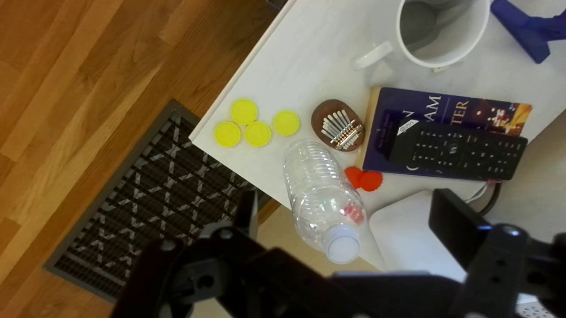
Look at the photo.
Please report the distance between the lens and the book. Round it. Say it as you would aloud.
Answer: Thirty-seven centimetres
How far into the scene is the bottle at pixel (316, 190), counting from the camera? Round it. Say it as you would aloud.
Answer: Twenty-seven centimetres
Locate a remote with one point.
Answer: (460, 148)
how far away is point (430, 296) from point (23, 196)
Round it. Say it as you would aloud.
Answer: One hundred thirty-nine centimetres
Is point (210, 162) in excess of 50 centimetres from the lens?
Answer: Yep
